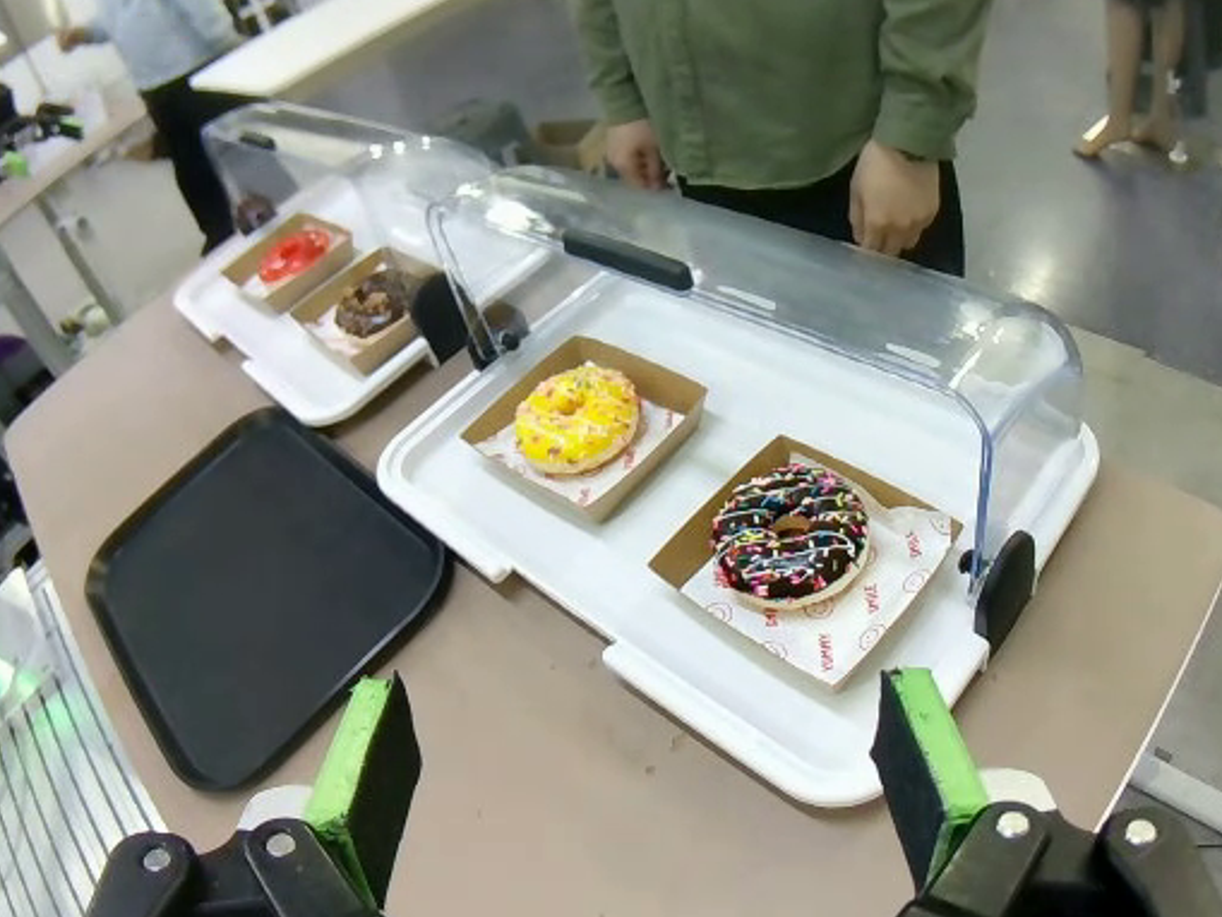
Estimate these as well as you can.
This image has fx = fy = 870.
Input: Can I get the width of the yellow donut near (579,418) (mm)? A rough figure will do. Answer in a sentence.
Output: A grasp on the yellow donut near (579,418) requires a jaw opening of about 94 mm.
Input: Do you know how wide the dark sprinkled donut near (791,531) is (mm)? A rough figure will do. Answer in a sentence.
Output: A gripper closing on the dark sprinkled donut near (791,531) needs an opening of about 92 mm.
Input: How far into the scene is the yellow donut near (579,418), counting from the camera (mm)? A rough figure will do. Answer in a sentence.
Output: The range from the camera to the yellow donut near (579,418) is 611 mm.
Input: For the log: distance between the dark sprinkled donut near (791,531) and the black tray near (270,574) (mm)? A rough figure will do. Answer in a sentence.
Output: Measured in 3D, the distance from the dark sprinkled donut near (791,531) to the black tray near (270,574) is 408 mm.
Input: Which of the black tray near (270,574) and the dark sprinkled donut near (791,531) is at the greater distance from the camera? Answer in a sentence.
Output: Measured from the camera, the farther of the black tray near (270,574) and the dark sprinkled donut near (791,531) is the black tray.
